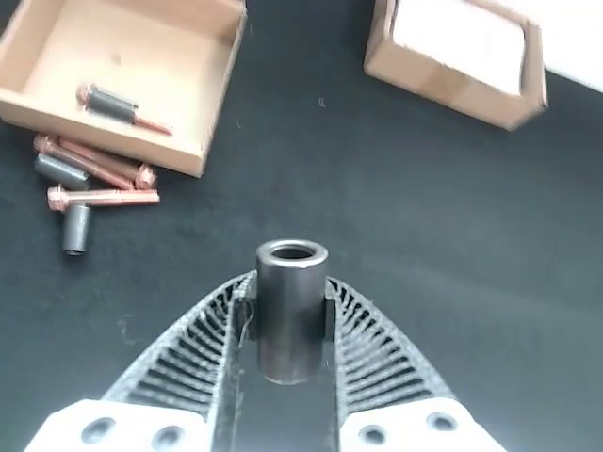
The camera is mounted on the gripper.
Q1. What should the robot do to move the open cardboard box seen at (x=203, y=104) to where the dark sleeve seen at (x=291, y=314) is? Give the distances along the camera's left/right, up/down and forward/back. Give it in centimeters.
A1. 8.3 cm right; 12.9 cm down; 26.5 cm back

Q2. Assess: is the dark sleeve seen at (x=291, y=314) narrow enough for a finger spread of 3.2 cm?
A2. yes

